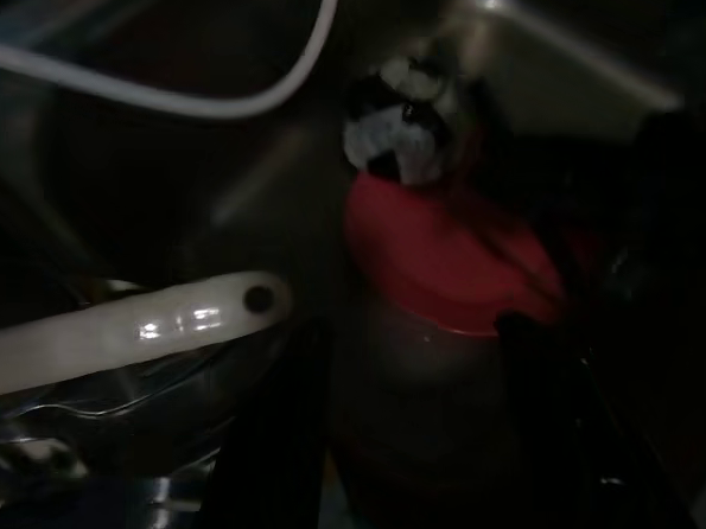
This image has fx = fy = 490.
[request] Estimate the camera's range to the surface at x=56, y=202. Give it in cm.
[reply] Around 24 centimeters.
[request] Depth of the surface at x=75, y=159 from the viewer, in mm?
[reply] Around 251 millimeters.
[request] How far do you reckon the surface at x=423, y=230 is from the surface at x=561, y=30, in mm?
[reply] approx 269 millimeters
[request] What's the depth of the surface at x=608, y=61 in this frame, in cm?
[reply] 47 centimeters or so.
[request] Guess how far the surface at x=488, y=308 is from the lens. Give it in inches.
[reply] Looks like 14 inches.
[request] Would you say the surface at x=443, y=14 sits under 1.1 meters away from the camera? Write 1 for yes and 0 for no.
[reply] 1
